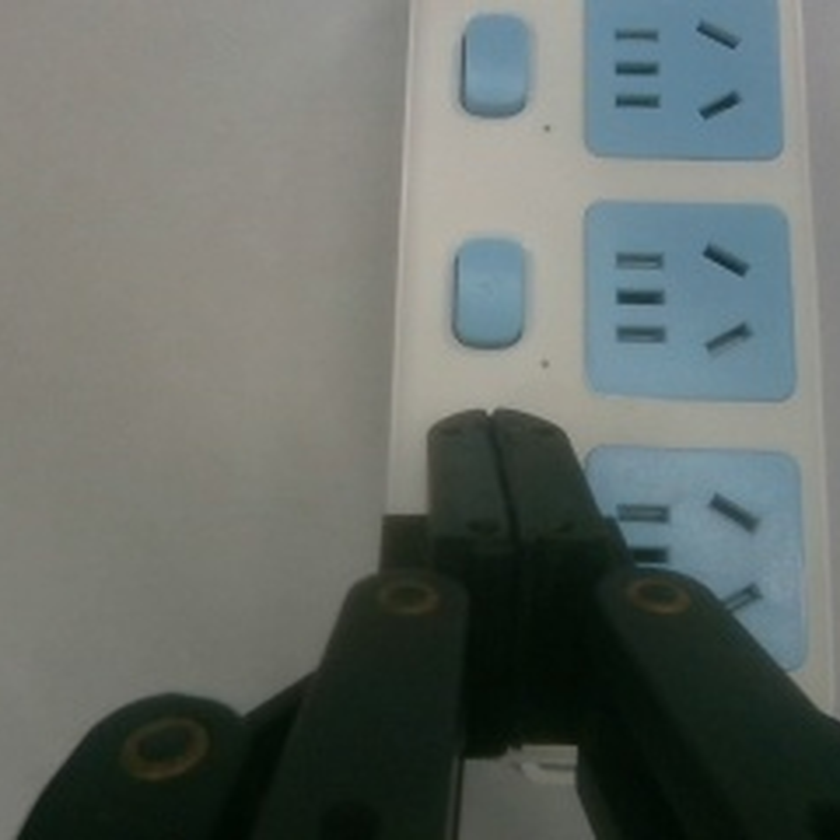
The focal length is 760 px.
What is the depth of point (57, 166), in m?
0.166
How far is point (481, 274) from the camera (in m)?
0.127
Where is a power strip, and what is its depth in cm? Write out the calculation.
Location: (607, 253)
Endpoints: (397, 355), (817, 355)
Size in the image = 817 - 397 = 420 px
Real size ≈ 6.9 cm
Distance = focal length × real size / size in the image = 760 × 6.9 / 420 = 12.5 cm
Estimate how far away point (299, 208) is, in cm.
16.2
